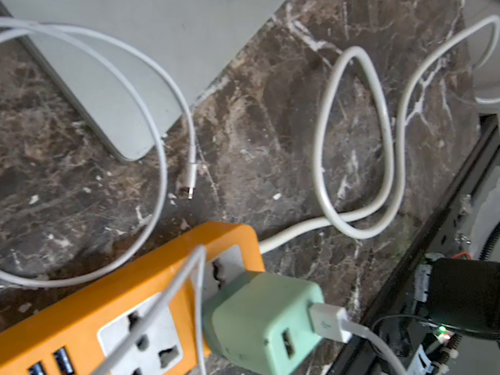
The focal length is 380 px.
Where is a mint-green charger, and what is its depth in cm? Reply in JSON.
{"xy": [261, 325], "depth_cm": 15.1}
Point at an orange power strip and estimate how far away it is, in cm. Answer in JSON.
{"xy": [41, 353], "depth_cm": 13.9}
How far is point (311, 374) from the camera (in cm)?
28.9
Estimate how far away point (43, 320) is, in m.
0.152
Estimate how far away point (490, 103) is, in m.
0.515
